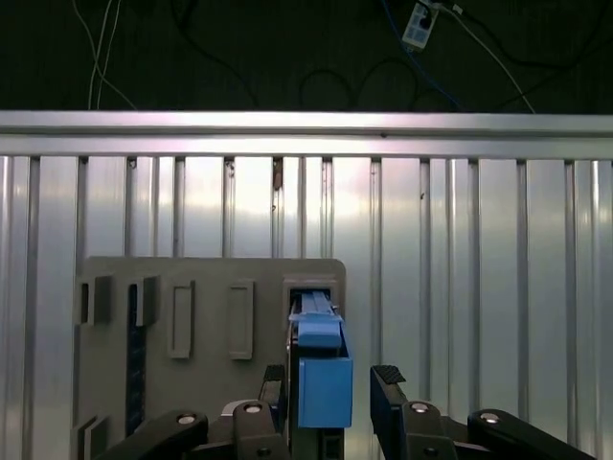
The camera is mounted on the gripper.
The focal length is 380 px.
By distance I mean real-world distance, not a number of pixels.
Q1. What's the length of the vector from pixel (x=157, y=27) to pixel (x=141, y=421)?
A1. 1212mm.

Q2. What's the z-distance of pixel (x=141, y=421) from the camera?
A2. 286mm.

Q3. Give the depth of pixel (x=215, y=275) relative to the camera.
A3. 296mm.

Q4. Estimate the camera's range to pixel (x=211, y=303).
A4. 295mm.

Q5. Tell me whether pixel (x=157, y=27) is closer to the camera than pixel (x=550, y=389).
A5. No.

Q6. Determine the distance from pixel (x=307, y=358) to pixel (x=211, y=303).
A6. 164mm.

